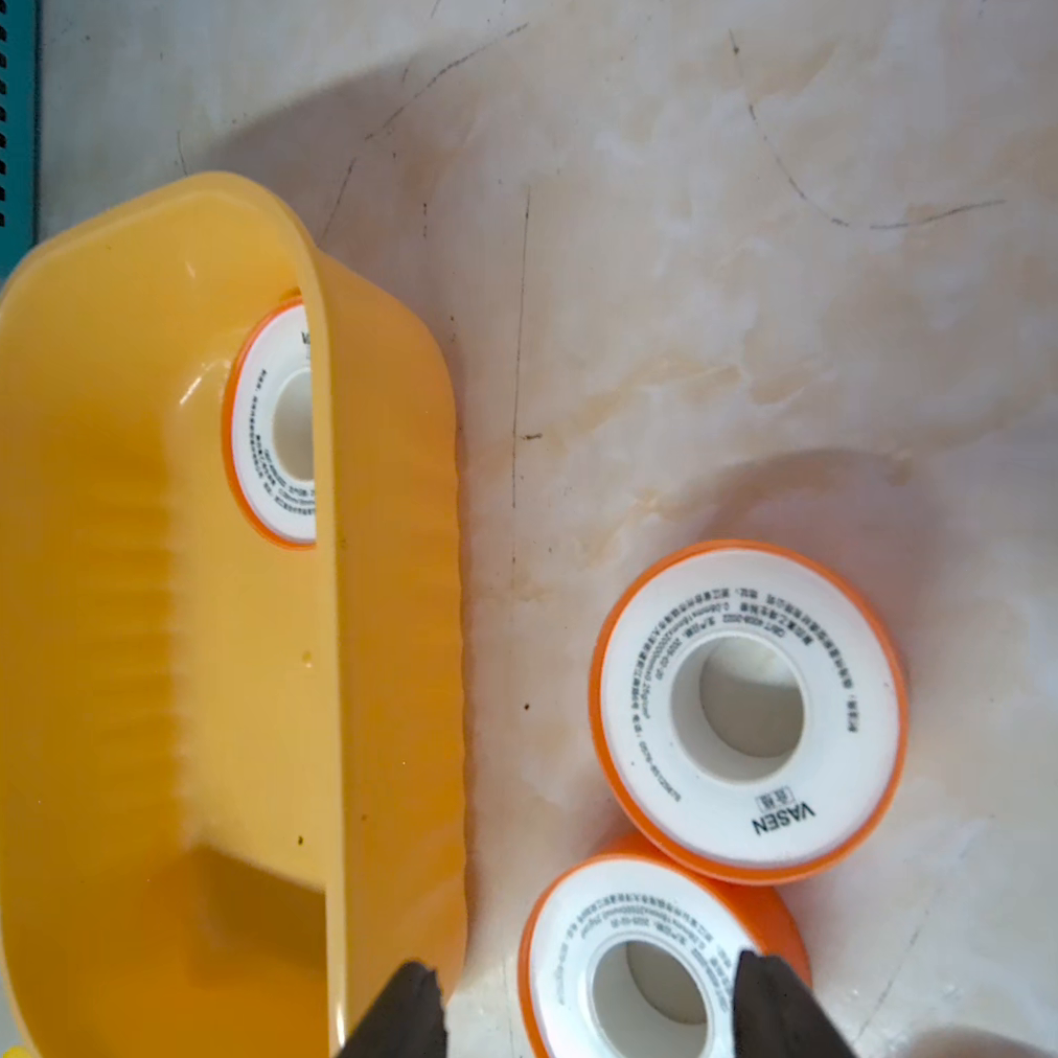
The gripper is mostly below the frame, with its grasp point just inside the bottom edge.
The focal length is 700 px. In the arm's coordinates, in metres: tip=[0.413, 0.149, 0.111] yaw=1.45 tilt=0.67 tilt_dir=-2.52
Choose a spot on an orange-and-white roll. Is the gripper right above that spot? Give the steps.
Orange-and-white roll: pixel (639, 1016)
Where the gripper would land: (746, 845)
Gap right in the image ~ -0.033 m
Gap up in the image ~ -0.051 m
Image right, in the arm's axes = (cos(yaw), sin(yaw)) = (cos(1.45), sin(1.45)) = (0.121, 0.993)
Image up, in the arm's axes = (-sin(yaw), cos(yaw)) = (-0.993, 0.121)
Move = gap right * image right + gap up * image up = -0.033 * (0.121, 0.993) + (-0.051) * (-0.993, 0.121) = (0.047, -0.039) m
Target = tip + move = (0.413, 0.149) + (0.047, -0.039) = (0.460, 0.110) m
Distance to move = sqrt(0.047**2 + (-0.039)**2) = 0.061 m
Lined up (within 0.02 m)? 0.061 >= 0.02, so no
